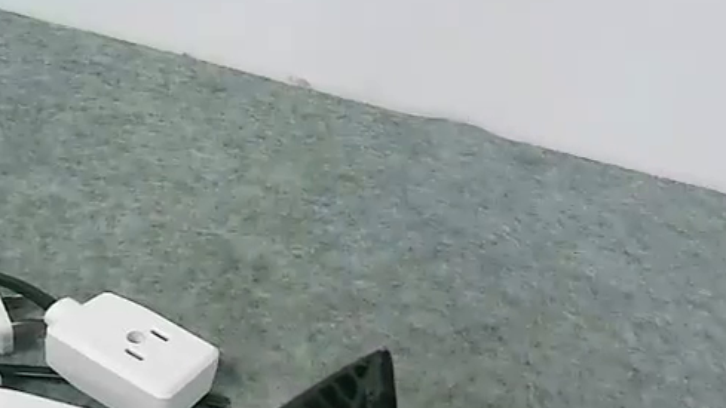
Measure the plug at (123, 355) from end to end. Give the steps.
Physical size ≈ 5.5 cm
Edges: (46, 311), (200, 399)
Apparent size = √((200 − 46)² + (399 − 311)²) = 177 px
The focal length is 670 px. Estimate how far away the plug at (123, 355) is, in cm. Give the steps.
Depth = focal length × physical size / apparent size = 670 × 5.5 / 177 = 20.8 cm
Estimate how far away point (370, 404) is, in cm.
11.1
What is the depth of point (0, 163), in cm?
27.5
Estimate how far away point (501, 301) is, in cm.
31.0
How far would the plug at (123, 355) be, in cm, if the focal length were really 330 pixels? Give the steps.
Depth = focal length × physical size / apparent size = 330 × 5.5 / 177 = 10.3 cm
